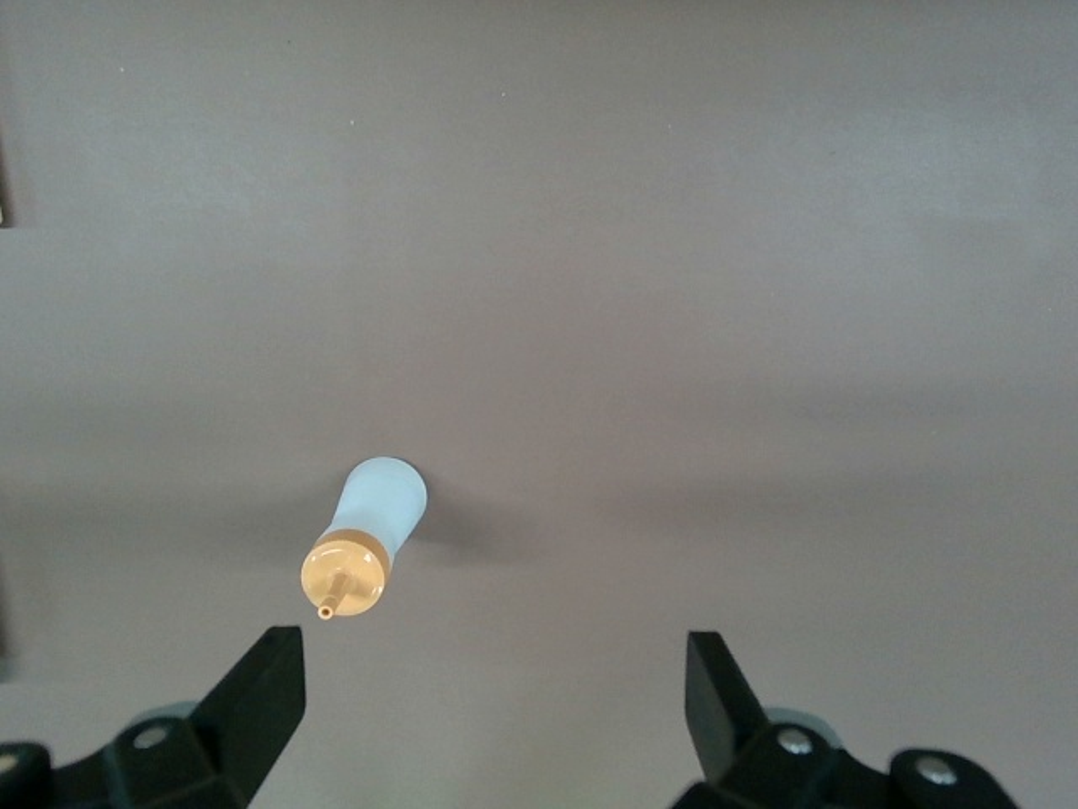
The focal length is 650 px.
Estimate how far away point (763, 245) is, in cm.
52.6
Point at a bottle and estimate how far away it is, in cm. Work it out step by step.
Position in the image: (366, 536)
Edges: (331, 523), (395, 556)
Size in the image = √((395 - 331)² + (556 - 523)²) = 72 px
Real size ≈ 5.1 cm
Distance = focal length × real size / size in the image = 650 × 5.1 / 72 = 46.0 cm
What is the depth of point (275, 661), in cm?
13.4
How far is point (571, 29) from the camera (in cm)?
48.8
